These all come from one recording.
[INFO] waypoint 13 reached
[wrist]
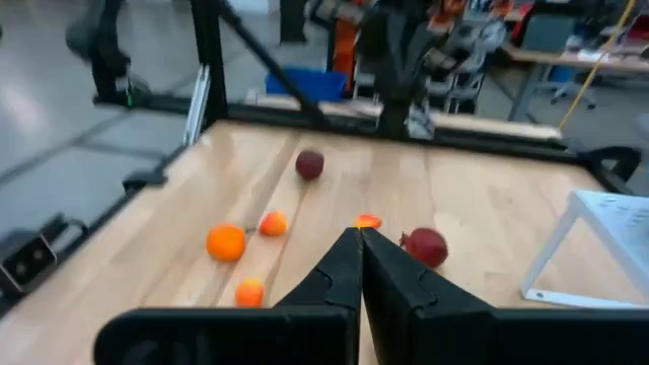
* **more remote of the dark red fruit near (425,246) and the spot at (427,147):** the spot at (427,147)
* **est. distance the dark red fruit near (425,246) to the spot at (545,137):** 49 centimeters
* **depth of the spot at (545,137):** 67 centimeters
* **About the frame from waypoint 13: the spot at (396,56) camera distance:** 33 centimeters
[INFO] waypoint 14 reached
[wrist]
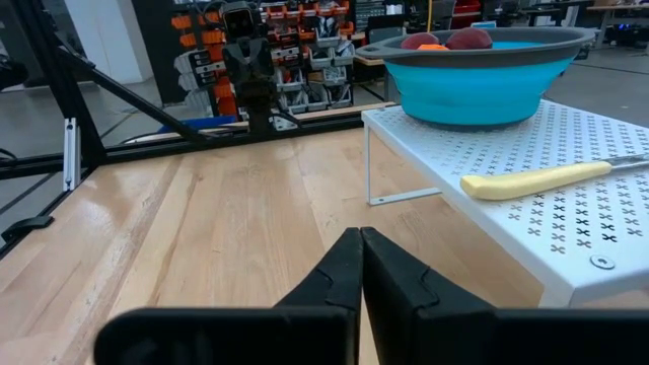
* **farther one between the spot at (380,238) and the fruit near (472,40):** the fruit near (472,40)
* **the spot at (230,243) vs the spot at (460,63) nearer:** the spot at (460,63)
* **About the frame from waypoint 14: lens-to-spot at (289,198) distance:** 52 centimeters
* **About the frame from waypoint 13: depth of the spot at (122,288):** 34 centimeters
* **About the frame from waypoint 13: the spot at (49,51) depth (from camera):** 379 centimeters
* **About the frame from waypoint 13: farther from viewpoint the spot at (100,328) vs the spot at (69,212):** the spot at (69,212)
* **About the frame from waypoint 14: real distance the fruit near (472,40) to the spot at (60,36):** 72 centimeters
